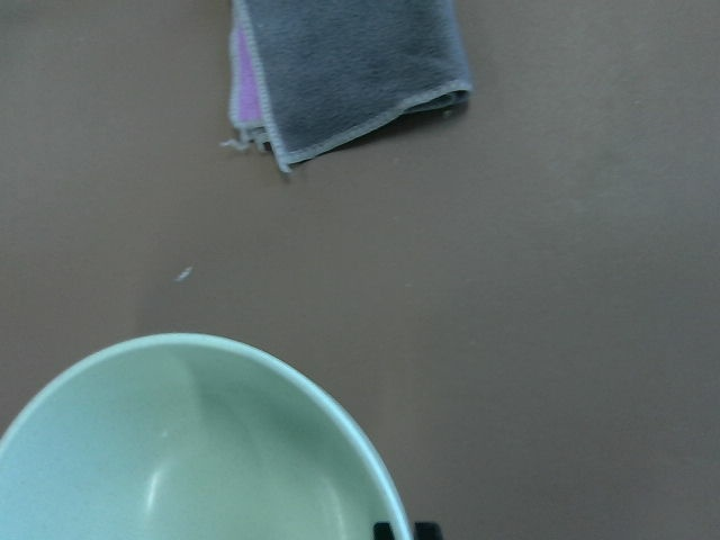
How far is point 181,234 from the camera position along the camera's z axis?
293 millimetres

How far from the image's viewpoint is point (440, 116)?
0.878 ft

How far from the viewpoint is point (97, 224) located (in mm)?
309

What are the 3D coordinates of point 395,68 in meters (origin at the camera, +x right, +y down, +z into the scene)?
(0.017, -0.103, 0.267)

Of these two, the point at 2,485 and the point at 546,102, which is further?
the point at 546,102

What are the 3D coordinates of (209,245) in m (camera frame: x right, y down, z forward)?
(-0.084, -0.012, 0.287)

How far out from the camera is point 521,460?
229mm

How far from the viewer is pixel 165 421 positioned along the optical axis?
20.9 cm

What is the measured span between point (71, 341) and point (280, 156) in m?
0.16

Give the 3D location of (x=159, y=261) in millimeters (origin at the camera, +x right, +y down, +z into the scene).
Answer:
(-114, -4, 293)

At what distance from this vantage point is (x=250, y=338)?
0.27 m

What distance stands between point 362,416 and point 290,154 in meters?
0.14

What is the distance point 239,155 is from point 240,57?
5.7 centimetres

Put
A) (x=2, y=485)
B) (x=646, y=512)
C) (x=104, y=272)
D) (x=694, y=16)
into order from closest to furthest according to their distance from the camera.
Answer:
1. (x=2, y=485)
2. (x=646, y=512)
3. (x=694, y=16)
4. (x=104, y=272)

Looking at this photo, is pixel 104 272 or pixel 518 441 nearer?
pixel 518 441

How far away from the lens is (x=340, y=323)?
26.1 centimetres

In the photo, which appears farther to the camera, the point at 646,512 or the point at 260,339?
the point at 260,339

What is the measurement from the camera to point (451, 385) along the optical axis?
9.52 inches

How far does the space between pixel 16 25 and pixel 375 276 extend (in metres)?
0.32

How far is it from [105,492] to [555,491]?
0.18 meters

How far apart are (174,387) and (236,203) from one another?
117mm

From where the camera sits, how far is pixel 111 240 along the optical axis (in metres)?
0.30

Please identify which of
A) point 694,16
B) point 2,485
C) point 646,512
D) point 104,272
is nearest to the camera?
point 2,485
